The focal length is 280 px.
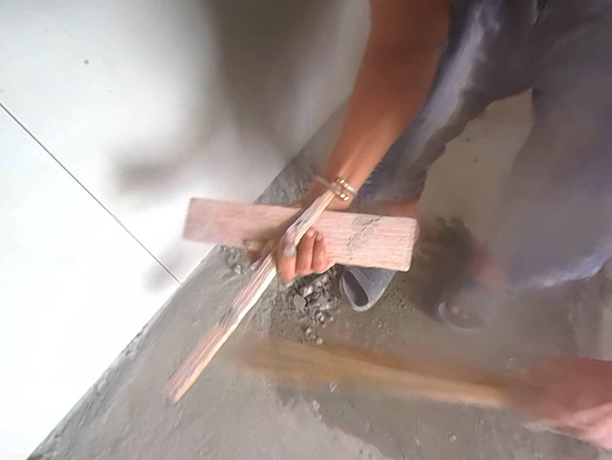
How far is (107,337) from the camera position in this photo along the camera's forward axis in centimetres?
57.2

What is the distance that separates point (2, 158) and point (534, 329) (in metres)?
0.94

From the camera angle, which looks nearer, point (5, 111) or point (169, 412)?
point (5, 111)

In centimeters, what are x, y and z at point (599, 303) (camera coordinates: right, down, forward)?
(69.4, 17.4, 67.2)

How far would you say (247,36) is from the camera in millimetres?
548

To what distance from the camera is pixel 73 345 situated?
0.52 metres

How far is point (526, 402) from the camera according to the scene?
33.6 centimetres

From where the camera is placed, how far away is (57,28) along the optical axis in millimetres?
208

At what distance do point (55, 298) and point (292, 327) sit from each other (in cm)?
44.6

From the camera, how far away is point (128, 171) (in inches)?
17.34

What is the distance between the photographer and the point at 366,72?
0.32m

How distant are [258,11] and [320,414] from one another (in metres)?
0.81

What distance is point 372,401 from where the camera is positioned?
589 mm

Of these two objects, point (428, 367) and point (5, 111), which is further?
point (428, 367)

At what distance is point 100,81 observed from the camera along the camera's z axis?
0.999 ft

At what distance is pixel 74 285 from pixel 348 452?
0.58 m

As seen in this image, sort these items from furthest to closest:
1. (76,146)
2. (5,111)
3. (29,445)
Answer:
(29,445), (76,146), (5,111)

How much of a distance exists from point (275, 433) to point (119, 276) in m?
0.43

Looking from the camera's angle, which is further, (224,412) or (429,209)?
(429,209)

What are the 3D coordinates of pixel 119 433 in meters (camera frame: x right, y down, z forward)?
(-0.378, 0.410, 0.576)

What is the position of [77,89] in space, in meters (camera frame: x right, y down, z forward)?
(-0.213, -0.131, 0.265)

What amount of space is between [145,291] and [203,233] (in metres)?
0.38

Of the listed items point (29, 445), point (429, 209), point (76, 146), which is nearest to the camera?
point (76, 146)
